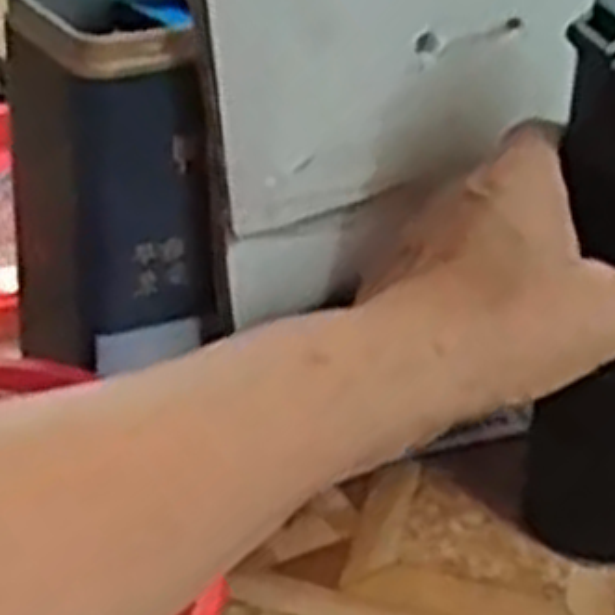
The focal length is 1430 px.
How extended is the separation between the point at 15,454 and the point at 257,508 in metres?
0.076

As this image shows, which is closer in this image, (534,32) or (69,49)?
(69,49)

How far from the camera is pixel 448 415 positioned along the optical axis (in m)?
0.418

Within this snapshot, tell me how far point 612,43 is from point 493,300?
95 mm

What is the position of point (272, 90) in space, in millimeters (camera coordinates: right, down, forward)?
(-13, -78, 519)

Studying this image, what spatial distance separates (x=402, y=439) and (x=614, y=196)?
0.123 metres

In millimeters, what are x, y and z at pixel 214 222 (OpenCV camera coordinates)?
(-35, -32, 540)

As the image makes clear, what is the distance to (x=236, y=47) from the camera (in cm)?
50.2

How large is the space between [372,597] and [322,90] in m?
0.195

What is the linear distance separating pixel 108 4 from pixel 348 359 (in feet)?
0.855

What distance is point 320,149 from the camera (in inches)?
21.31

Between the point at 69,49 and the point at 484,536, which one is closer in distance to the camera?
the point at 69,49

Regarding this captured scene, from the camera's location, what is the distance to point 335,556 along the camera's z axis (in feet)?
1.873

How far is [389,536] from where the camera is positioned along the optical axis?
580mm

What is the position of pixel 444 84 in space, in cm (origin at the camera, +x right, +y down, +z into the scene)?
(5.3, -8.6, 55.9)

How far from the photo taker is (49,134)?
54.0 cm

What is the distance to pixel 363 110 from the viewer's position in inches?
21.45

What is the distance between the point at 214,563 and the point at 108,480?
0.052 m

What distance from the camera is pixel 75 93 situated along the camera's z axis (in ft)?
1.714

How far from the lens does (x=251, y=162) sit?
522 millimetres
